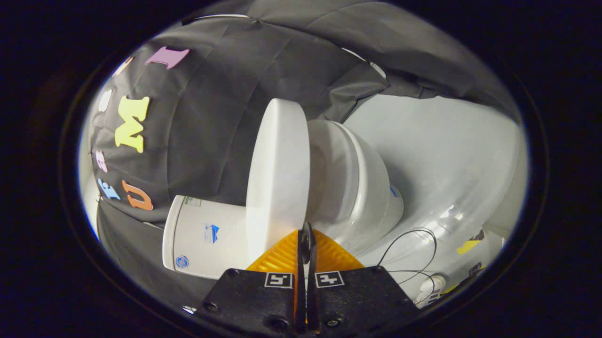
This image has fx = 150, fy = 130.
How do point column 393, row 186 and point column 377, row 101 compare, which is closer to the camera?
Point column 393, row 186.
Tell me how far into the scene the black cloth wall located at column 211, row 118 sits, measured from the camera.
Approx. 27.6 inches.
What's the distance from my viewpoint to point column 384, row 78?
Approx. 25.4 inches.
Which of these is closer to the viewer: point column 254, row 65 or point column 346, row 149?
Point column 346, row 149.
Check whether the distance from the camera to point column 338, row 195 is below 10 inches. (Y/N)
Y.
What distance separates point column 423, row 203 from the camera?
Approx. 15.5 inches.
How much is the distance from the black cloth wall located at column 211, row 118 to point column 393, row 186?
Approx. 39.3 inches.
For the log: distance between point column 338, row 195 and point column 384, row 78?
Approx. 36.2 inches.
